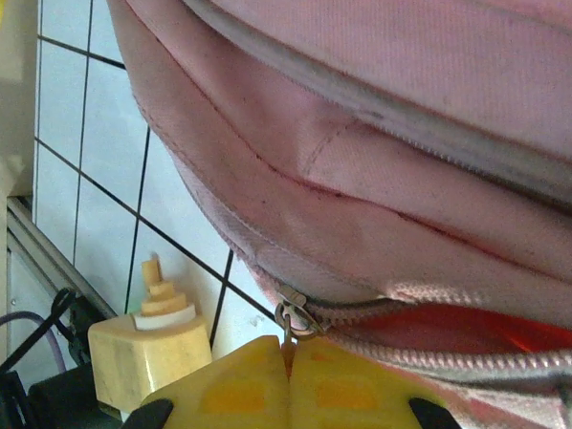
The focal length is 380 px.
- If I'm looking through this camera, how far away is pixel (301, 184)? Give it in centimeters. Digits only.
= 10.4
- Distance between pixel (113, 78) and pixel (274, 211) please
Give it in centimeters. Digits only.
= 24.4
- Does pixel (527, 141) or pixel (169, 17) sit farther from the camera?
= pixel (169, 17)
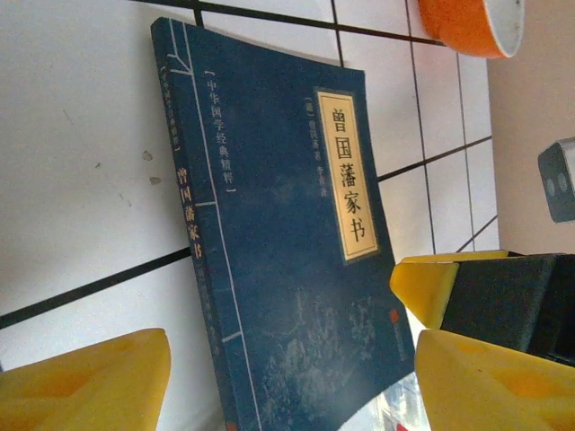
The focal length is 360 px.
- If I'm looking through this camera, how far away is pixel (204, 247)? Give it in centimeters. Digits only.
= 12.8
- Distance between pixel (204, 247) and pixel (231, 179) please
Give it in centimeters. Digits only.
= 3.0
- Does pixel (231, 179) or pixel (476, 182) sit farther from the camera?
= pixel (476, 182)
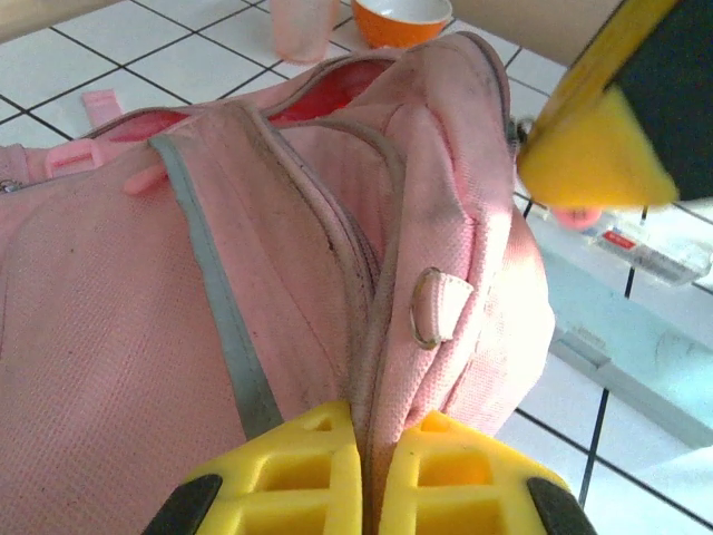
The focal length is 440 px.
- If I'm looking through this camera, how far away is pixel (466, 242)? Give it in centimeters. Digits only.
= 8.4
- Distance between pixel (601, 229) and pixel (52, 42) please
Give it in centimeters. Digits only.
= 54.0
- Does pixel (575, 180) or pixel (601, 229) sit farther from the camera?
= pixel (601, 229)
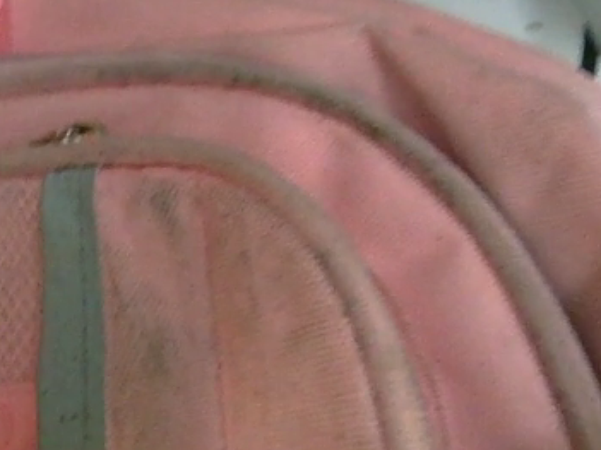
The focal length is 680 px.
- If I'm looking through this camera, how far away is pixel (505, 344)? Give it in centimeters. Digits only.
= 10.6
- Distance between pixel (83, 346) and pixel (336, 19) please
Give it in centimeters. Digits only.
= 8.1
